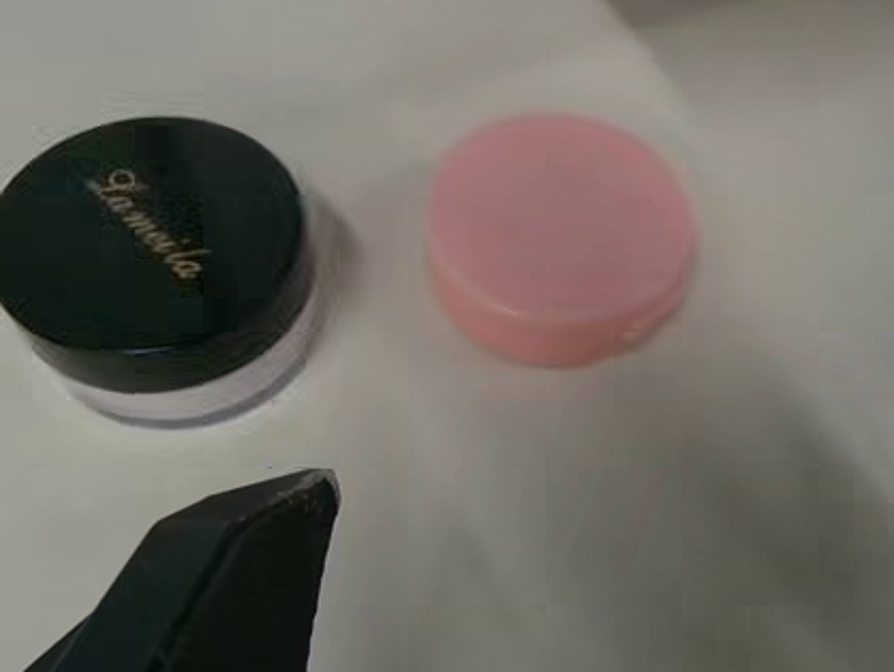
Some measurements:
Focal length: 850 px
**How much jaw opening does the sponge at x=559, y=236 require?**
Somewhere near 5.4 centimeters.

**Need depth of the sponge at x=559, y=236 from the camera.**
That's 17.2 centimeters.

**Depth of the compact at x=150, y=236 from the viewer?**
It's roughly 14.7 centimeters from the lens.

